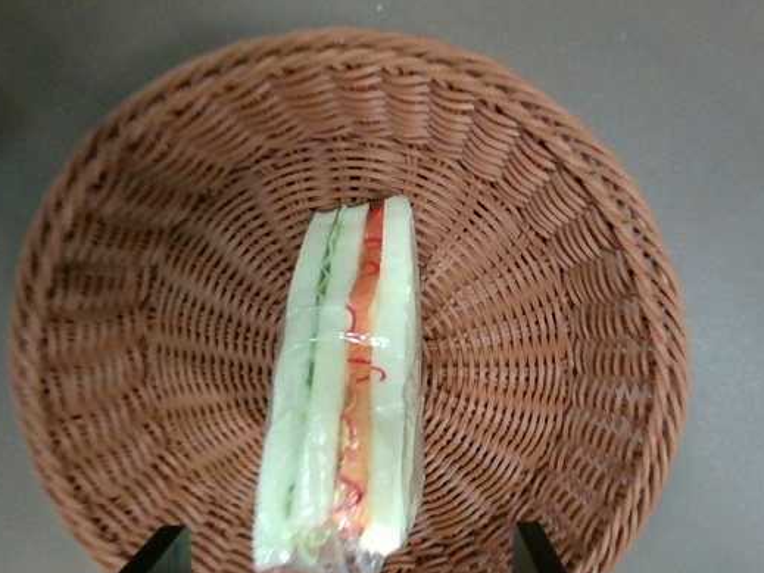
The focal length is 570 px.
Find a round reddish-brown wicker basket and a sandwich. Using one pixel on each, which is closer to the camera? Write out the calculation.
Round reddish-brown wicker basket: at (545, 243), depth ≈ 27.7 cm
Sandwich: at (348, 394), depth ≈ 21.1 cm
Comparison: 21.1 < 27.7
Closer: sandwich
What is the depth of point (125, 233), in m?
0.255
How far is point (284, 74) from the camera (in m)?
0.234
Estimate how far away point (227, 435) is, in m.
0.291
